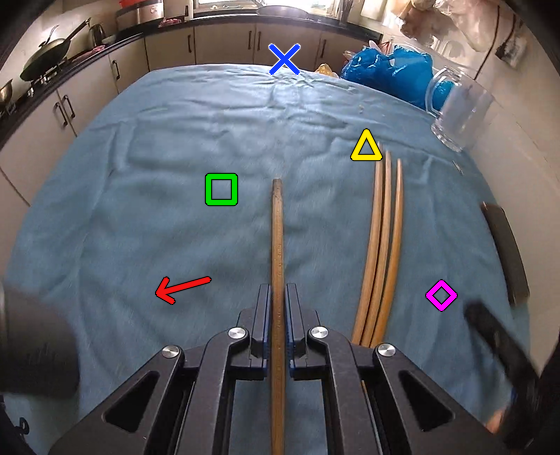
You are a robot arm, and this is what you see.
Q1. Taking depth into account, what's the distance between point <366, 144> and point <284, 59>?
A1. 118.4 centimeters.

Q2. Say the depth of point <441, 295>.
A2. 14.2 centimeters.

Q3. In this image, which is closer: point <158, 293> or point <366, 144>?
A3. Point <158, 293>.

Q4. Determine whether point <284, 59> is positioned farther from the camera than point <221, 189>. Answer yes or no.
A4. Yes.

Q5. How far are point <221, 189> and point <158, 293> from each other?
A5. 9.2 centimeters.

